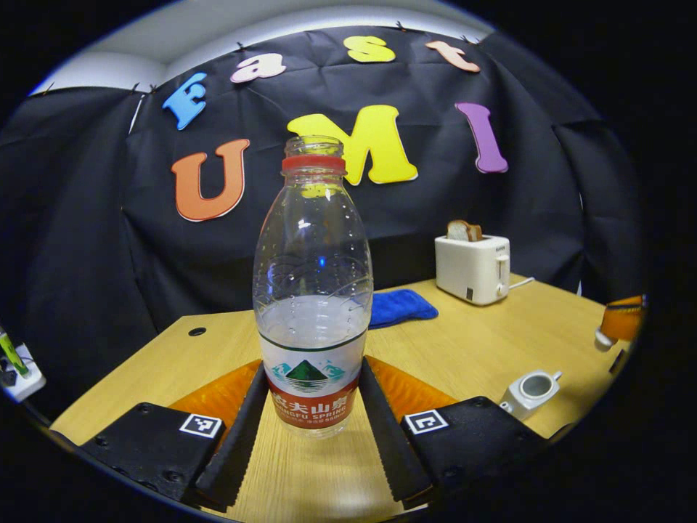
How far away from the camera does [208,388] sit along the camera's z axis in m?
0.08

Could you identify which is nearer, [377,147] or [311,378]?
[311,378]

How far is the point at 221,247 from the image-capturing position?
57.4 centimetres

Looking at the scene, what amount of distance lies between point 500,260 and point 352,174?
436 millimetres

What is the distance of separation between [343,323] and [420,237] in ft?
1.89

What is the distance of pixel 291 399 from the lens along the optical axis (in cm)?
9.5

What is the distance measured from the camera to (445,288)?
550 millimetres

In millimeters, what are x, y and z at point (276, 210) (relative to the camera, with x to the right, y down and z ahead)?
(-30, -25, 90)

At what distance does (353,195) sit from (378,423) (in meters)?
0.58

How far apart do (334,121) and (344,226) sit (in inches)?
25.65

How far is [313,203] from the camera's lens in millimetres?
87

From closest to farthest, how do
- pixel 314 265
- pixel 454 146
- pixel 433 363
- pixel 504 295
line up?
1. pixel 314 265
2. pixel 433 363
3. pixel 504 295
4. pixel 454 146

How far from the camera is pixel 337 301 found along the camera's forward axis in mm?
89

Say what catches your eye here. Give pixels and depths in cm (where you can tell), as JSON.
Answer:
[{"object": "red cap ring", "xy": [314, 162]}, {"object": "small white teapot", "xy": [528, 392]}, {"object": "light wooden tabletop", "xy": [476, 349], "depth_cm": 30.6}]

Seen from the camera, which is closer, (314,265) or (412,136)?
(314,265)

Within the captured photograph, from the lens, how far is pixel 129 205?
0.51m

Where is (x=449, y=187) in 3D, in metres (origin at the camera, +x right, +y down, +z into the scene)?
(0.299, -0.242, 0.593)

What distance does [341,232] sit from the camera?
0.293 ft
